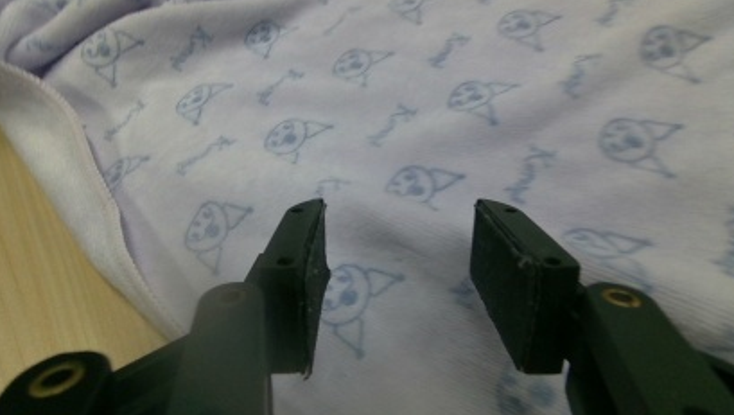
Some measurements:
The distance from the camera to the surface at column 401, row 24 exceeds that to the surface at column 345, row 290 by 7.9 cm.
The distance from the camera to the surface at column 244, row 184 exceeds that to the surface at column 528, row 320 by 9.3 cm.
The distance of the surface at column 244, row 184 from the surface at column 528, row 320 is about 12.8 cm.
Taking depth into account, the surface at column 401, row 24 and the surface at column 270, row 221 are 12.9 cm apart.
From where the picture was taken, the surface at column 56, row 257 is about 16.3 cm away.
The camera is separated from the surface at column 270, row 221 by 15.4 cm.
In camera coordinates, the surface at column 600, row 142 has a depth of 14.8 cm.
